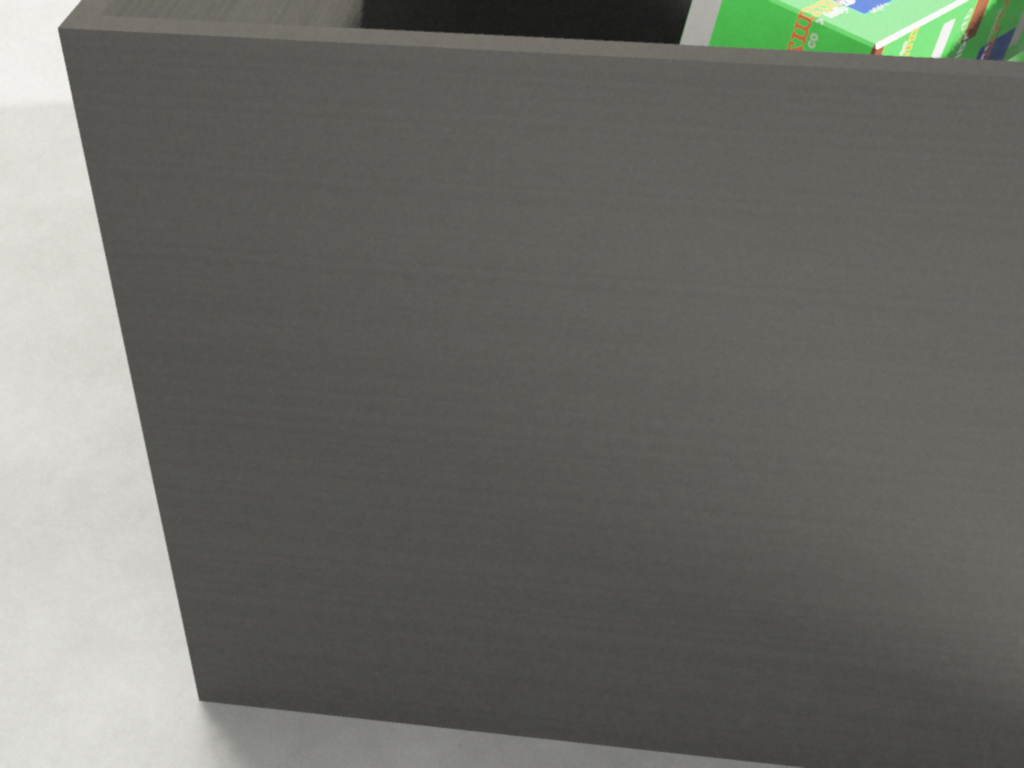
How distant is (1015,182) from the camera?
13.43 inches

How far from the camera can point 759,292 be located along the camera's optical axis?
14.49 inches

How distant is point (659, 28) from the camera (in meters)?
0.757

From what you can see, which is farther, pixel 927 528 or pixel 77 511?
pixel 77 511

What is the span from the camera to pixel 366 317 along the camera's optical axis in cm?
39.0

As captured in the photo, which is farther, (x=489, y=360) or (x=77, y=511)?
(x=77, y=511)

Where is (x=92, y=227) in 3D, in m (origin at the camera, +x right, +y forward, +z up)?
(-0.182, 0.703, 0.068)

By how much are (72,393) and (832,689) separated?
1.030 ft

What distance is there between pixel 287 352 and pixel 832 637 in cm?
16.2

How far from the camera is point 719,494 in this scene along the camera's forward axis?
0.407 meters

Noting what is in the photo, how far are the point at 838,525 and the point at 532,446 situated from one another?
3.12 inches

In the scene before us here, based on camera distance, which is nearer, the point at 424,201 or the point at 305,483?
the point at 424,201

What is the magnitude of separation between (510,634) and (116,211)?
159 mm

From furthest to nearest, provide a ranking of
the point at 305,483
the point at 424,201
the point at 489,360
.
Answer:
1. the point at 305,483
2. the point at 489,360
3. the point at 424,201

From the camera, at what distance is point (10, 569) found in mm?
537

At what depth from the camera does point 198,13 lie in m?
0.422

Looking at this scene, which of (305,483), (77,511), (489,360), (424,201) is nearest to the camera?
(424,201)

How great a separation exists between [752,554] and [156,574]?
0.214 m

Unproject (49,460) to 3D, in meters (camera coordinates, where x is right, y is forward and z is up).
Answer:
(-0.165, 0.580, -0.027)

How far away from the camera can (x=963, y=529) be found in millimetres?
401

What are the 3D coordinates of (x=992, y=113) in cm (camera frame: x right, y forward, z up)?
(9.8, 33.2, 5.5)

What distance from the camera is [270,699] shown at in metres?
0.484
